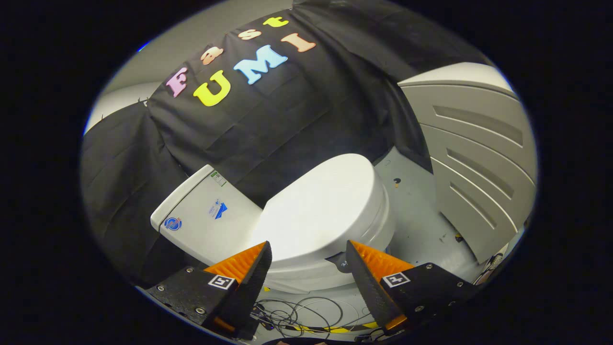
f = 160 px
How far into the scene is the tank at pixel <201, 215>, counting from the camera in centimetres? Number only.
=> 33.3
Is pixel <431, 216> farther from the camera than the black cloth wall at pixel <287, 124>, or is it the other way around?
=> black cloth wall at pixel <287, 124>
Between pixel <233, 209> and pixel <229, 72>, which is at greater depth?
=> pixel <229, 72>
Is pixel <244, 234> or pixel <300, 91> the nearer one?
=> pixel <244, 234>
